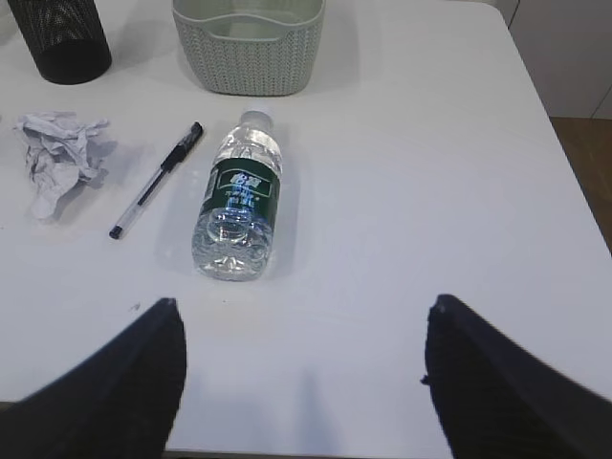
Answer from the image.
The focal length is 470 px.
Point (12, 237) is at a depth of 39.3 cm.
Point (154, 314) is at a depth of 10.5 cm.
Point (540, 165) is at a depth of 46.8 cm.
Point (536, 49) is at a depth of 129.4 cm.
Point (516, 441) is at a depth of 7.4 cm.
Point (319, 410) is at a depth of 31.6 cm.
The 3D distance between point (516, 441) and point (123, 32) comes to 63.0 cm.
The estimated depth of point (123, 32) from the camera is 58.7 cm.
